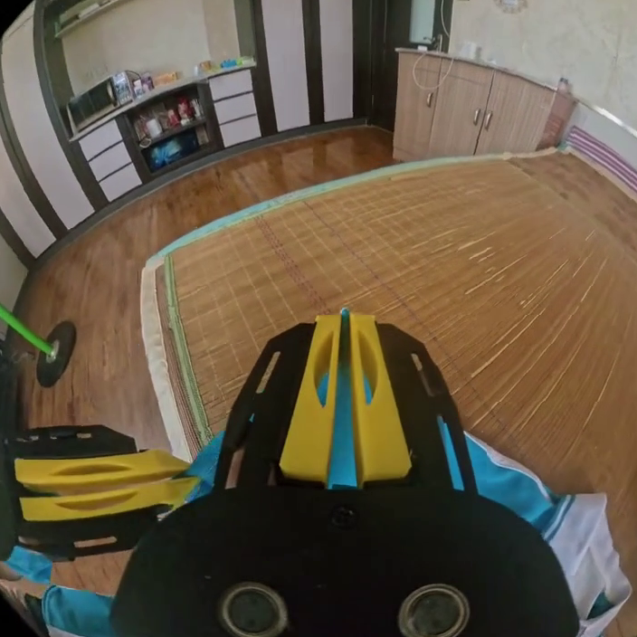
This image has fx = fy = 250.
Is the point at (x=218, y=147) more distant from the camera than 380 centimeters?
no
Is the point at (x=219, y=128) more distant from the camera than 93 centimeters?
yes
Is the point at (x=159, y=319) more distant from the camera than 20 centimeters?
yes
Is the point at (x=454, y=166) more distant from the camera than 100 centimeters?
no
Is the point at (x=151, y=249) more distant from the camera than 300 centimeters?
no
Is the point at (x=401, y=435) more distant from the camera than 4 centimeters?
yes
